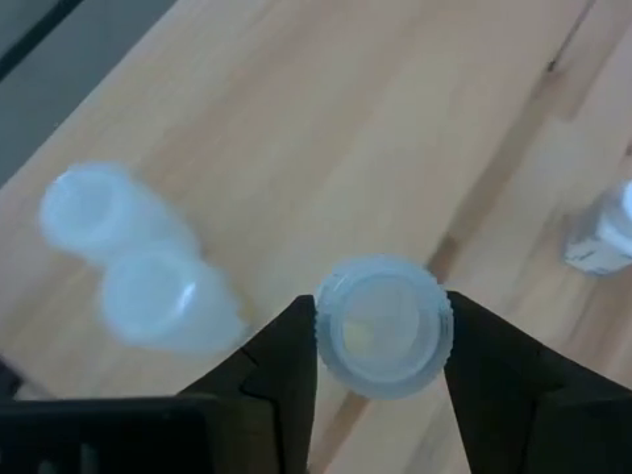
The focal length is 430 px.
Q: Report the point-to-point distance between point 49,66 and the held bottle at 383,324. (Unit: centimeters) Digits only.
A: 162.2
Q: What's the distance to the held bottle at 383,324 from the camera position? (Unit: centimeters) Digits only.
A: 9.7
Q: Does point 91,277 fall at a range of less than 9cm from the camera?
A: no
Q: Verify: point 49,66 has smaller depth from the camera than point 321,175.
A: no
